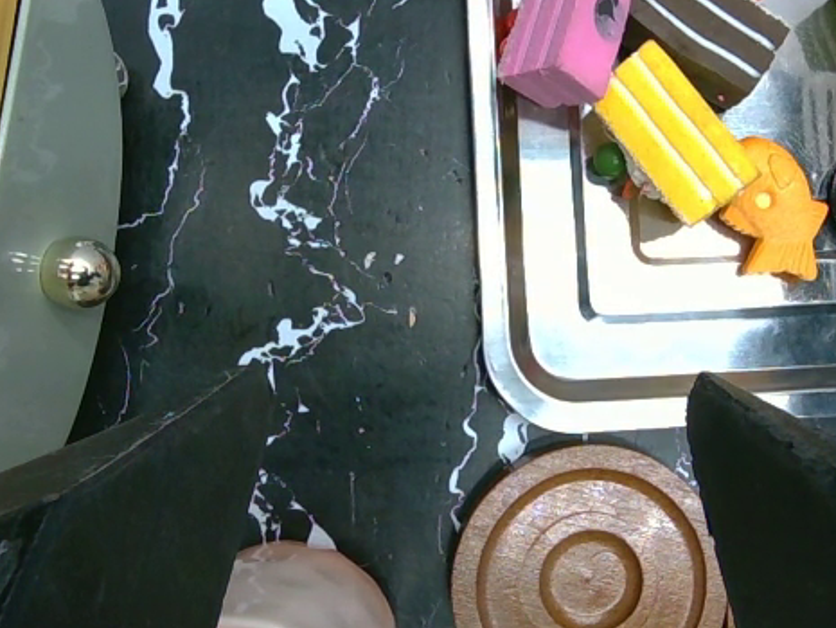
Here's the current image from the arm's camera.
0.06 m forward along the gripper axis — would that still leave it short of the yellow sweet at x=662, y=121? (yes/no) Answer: yes
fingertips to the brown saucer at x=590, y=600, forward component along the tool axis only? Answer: It's 0.005 m.
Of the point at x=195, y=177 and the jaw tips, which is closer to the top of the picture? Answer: The point at x=195, y=177 is closer to the top edge than the jaw tips.
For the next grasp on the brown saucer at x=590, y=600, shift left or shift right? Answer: Hmm, right.
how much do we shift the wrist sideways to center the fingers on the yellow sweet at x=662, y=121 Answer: Best guess: 0.066 m right.
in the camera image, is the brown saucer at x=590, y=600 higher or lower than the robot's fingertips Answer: The brown saucer at x=590, y=600 is lower in the camera image.
